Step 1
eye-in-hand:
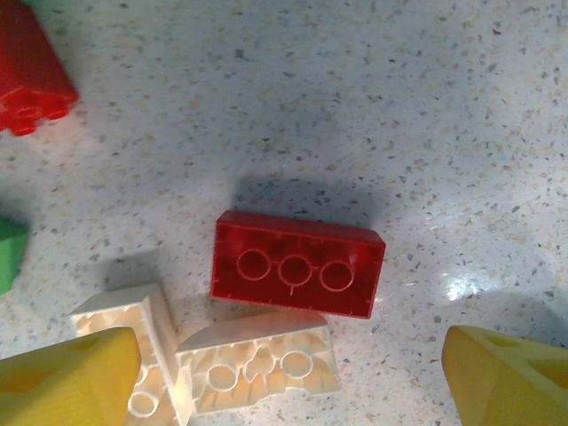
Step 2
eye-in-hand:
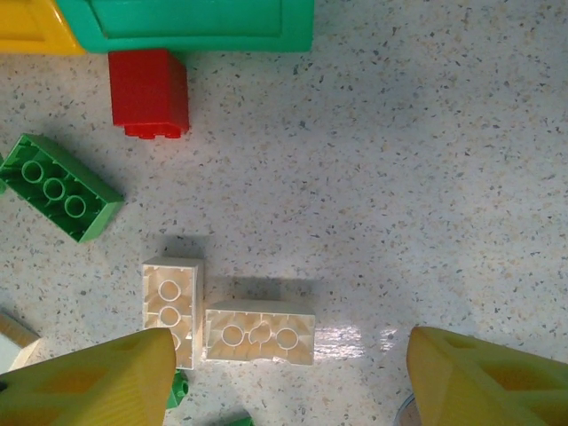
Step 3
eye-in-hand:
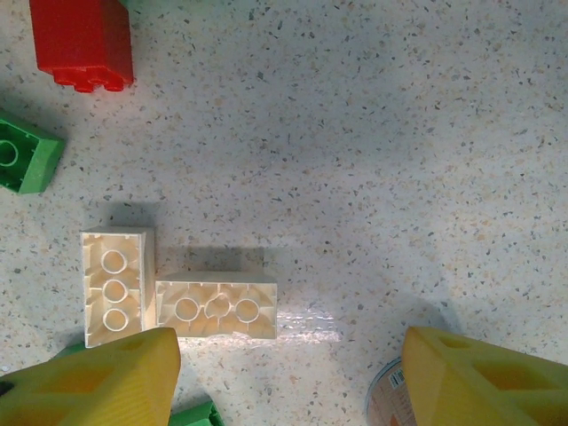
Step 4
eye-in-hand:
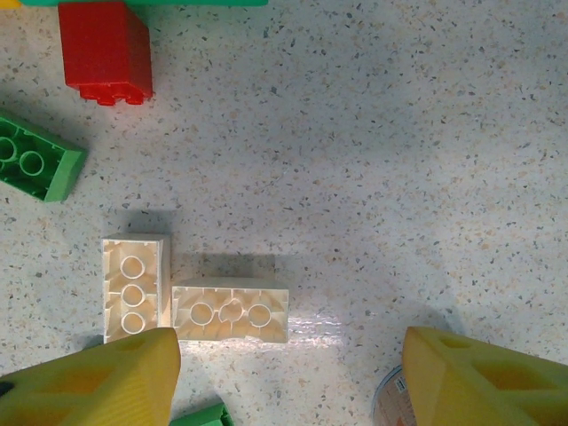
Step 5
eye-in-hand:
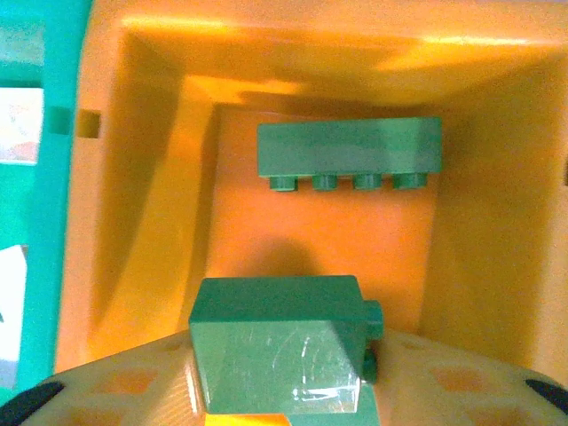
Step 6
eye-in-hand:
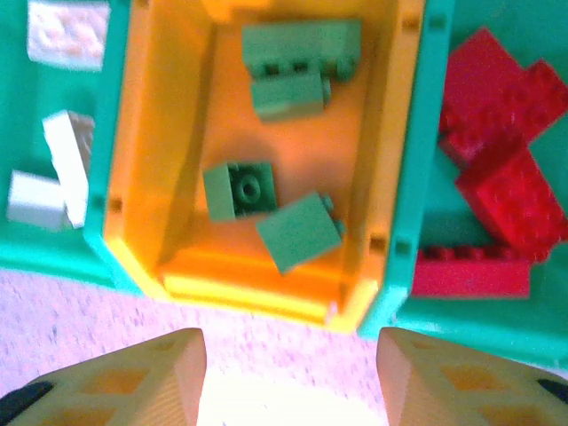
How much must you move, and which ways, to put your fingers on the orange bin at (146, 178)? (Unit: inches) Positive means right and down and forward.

[-2.7, -0.6, 3.5]

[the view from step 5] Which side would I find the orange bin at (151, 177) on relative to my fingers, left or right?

left

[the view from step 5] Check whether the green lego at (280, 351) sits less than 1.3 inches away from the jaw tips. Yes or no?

Yes

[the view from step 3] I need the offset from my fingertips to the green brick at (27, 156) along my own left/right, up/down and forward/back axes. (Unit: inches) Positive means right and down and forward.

[-5.3, -0.9, 4.0]

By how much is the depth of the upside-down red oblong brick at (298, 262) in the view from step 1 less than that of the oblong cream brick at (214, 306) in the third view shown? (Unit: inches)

1.7

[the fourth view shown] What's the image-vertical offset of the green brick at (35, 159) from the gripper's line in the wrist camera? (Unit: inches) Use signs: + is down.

-0.7

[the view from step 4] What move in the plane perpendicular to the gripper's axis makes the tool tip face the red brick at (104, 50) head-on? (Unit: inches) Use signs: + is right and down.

[-3.5, -2.8]

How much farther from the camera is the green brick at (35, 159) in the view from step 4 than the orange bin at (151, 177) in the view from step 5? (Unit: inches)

3.2

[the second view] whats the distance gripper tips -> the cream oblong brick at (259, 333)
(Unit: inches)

4.6

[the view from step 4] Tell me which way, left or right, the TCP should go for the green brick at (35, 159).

left

